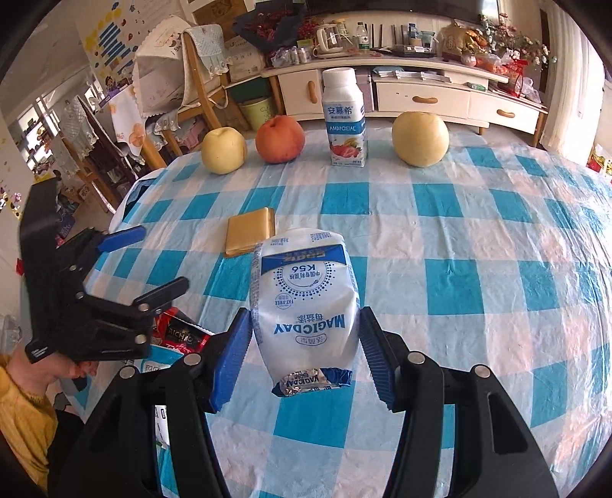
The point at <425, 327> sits 17 centimetres from the camera.
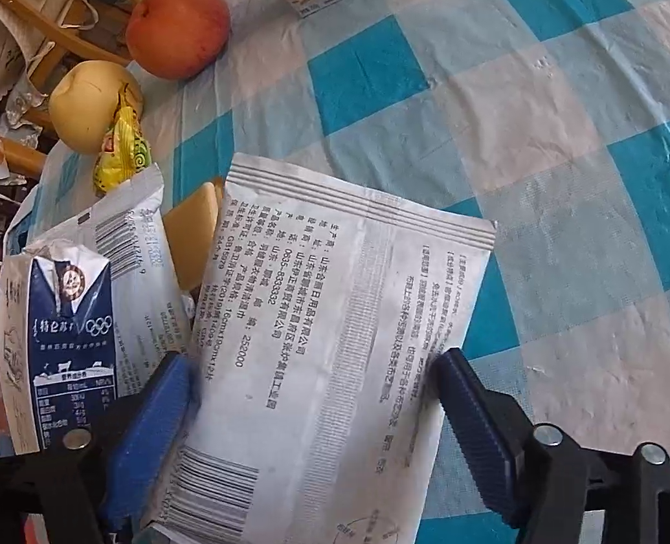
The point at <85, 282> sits 12 centimetres from the camera.
